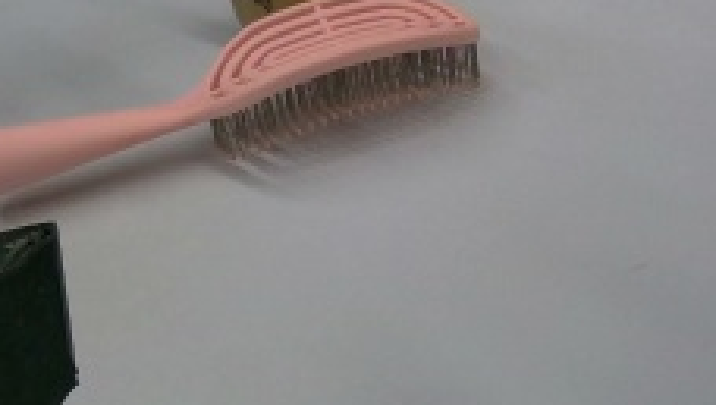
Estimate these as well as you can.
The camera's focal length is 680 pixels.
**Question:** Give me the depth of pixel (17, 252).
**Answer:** 0.081 meters

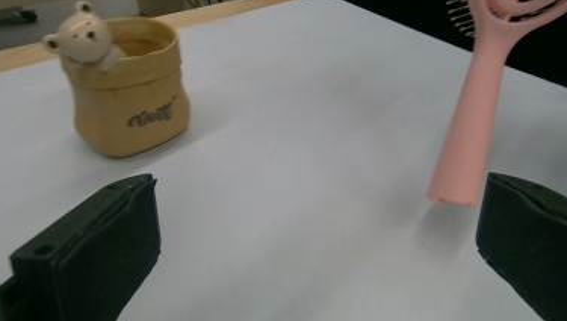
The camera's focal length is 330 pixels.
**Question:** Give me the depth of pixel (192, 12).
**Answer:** 0.513 meters

